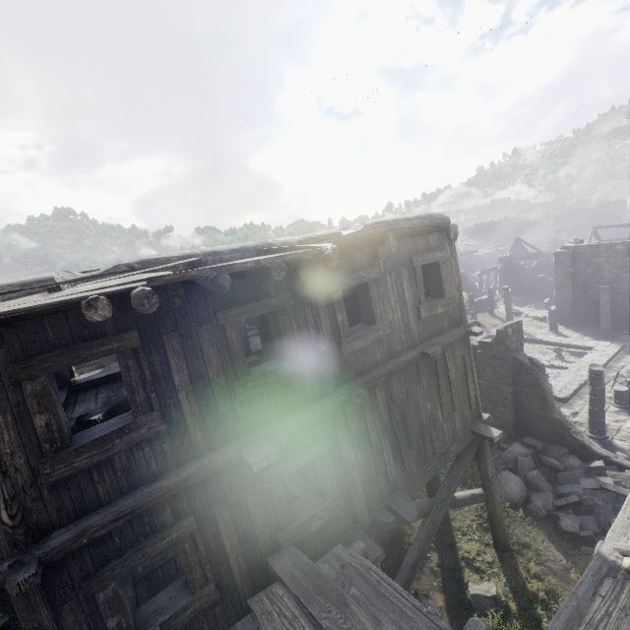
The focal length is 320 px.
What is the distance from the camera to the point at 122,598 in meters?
4.00

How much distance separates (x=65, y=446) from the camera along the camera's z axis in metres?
3.73

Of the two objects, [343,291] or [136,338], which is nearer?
[136,338]

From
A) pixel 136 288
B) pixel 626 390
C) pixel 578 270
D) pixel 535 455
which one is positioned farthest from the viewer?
pixel 578 270

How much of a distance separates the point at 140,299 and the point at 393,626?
4.39m

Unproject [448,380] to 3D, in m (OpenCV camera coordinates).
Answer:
(3.36, 1.65, 7.93)

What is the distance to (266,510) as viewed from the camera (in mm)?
5191

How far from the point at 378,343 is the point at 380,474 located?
9.06ft

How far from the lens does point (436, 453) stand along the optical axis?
7703 millimetres

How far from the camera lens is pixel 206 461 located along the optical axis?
4.55 metres

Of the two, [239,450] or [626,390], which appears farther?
[626,390]

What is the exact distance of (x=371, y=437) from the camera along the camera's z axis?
21.0 feet

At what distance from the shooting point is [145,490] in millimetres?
4125

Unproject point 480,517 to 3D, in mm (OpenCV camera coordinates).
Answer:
(5570, 6793, 10578)

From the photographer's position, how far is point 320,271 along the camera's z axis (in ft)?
18.8

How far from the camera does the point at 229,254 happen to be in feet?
15.9

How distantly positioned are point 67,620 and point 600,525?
43.7ft

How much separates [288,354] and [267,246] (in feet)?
6.09

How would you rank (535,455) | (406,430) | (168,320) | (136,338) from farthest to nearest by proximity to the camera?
(535,455) > (406,430) > (168,320) > (136,338)

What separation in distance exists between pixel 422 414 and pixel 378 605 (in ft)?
13.7

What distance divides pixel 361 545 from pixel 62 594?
3.85 metres

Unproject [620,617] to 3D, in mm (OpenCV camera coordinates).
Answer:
(2869, 2842, 2957)
